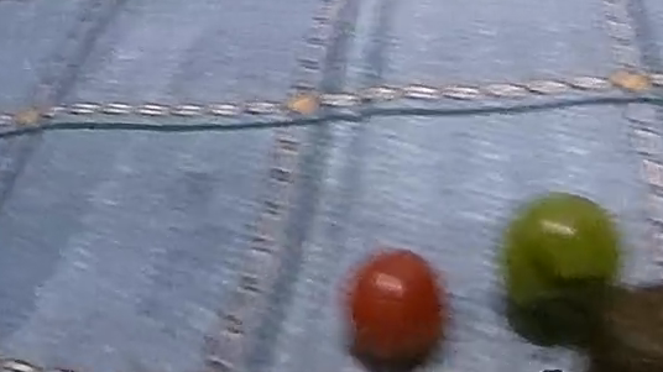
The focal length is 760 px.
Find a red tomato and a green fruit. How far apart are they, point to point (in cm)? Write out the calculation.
Red tomato: pixel (395, 304), depth ~ 19.2 cm
Green fruit: pixel (562, 241), depth ~ 18.6 cm
Gap in the image plane ~ 4.5 cm
Depth gap = 19.2 - 18.6 = 0.6 cm
Straight-line distance = sqrt(gap in the image plane**2 + depth gap**2) = sqrt(4.5**2 + 0.6**2) = 4.5 cm
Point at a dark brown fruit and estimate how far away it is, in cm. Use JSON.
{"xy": [659, 347], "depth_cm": 16.1}
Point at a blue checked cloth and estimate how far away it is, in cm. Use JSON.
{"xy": [579, 67], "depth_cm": 28.0}
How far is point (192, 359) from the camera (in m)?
0.217
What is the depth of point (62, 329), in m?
0.233
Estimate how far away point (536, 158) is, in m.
0.250
